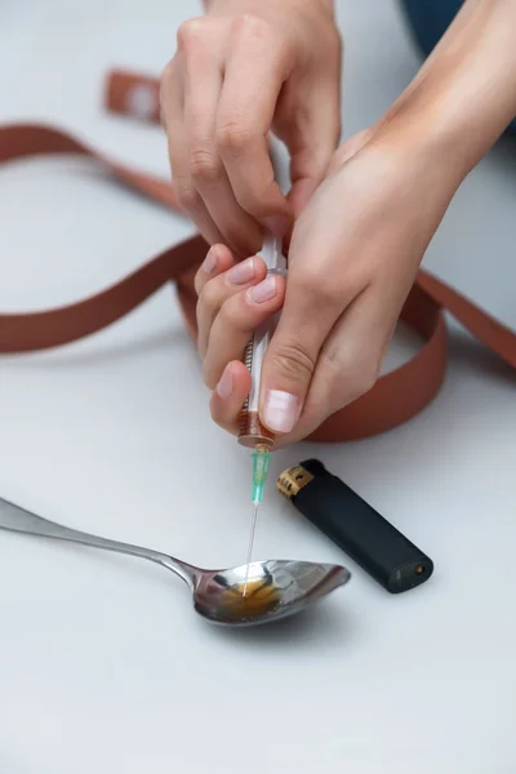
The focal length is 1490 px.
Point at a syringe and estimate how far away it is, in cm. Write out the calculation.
Position in the image: (252, 404)
Opposite edges: (244, 595), (270, 234)
Span in the image = sqrt((270 - 244)^2 + (595 - 234)^2) = 362 px
True span: about 13.6 cm
Depth = focal length * true span / span in the image = 1490 * 13.6 / 362 = 56.0 cm
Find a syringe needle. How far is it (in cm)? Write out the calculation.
Position in the image: (250, 546)
Opposite edges: (244, 595), (256, 502)
Span in the image = sqrt((256 - 244)^2 + (595 - 502)^2) = 94 px
True span: about 3.6 cm
Depth = focal length * true span / span in the image = 1490 * 3.6 / 94 = 57.1 cm
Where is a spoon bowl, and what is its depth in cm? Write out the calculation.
Position in the image: (265, 591)
Opposite edges: (194, 603), (348, 575)
Span in the image = sqrt((348 - 194)^2 + (603 - 575)^2) = 157 px
True span: about 5.6 cm
Depth = focal length * true span / span in the image = 1490 * 5.6 / 157 = 53.1 cm
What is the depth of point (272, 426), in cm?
54.9
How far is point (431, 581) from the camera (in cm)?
54.9
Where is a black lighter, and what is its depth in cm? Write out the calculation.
Position in the image: (355, 526)
Opposite edges: (288, 470), (421, 583)
Span in the image = sqrt((421 - 288)^2 + (583 - 470)^2) = 175 px
True span: about 6.5 cm
Depth = focal length * true span / span in the image = 1490 * 6.5 / 175 = 55.3 cm
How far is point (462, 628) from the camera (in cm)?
53.0
